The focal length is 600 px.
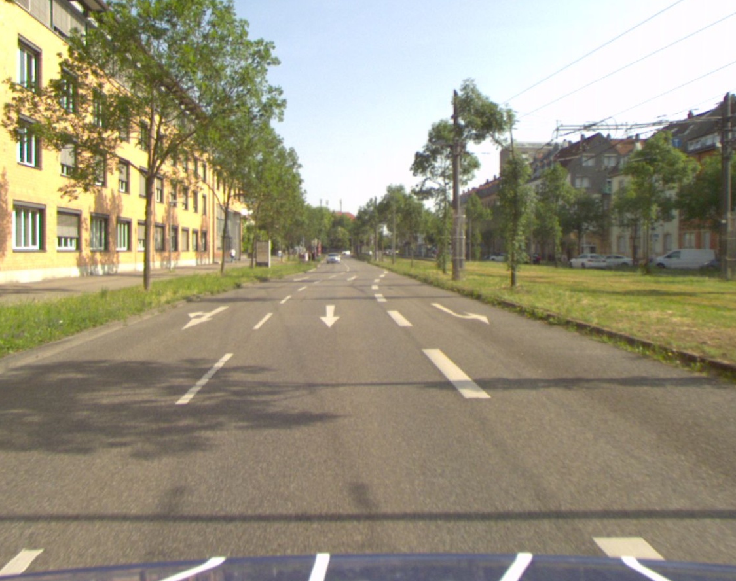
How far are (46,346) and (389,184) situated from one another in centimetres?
5044

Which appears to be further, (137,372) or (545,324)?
(545,324)

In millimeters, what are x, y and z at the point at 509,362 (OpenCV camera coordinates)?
(1972, 998, 8724)

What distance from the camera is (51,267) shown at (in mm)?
25330

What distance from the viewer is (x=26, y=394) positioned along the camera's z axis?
708 cm

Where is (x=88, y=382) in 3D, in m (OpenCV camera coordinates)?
(-3.72, 1.21, 7.71)

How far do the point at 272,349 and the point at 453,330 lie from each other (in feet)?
12.4

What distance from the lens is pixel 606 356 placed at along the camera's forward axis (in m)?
9.19

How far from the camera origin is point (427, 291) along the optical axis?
2213 cm

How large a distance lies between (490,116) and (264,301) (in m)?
9.34

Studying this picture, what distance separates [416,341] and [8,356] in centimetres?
650

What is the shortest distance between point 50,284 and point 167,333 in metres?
14.1

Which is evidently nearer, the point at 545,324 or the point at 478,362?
the point at 478,362

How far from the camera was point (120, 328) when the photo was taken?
1258 cm

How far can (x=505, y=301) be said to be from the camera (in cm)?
1615

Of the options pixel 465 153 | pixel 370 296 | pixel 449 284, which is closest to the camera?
pixel 370 296

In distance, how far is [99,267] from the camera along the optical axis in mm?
30738

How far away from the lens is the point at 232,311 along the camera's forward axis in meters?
16.4

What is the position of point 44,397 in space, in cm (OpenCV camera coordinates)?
(-388, 127, 691)

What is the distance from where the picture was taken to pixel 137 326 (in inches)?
528

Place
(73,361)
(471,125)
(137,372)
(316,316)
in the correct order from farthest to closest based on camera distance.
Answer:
(471,125) → (316,316) → (73,361) → (137,372)

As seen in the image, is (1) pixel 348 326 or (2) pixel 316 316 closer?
(1) pixel 348 326

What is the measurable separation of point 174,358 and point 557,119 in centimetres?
2232
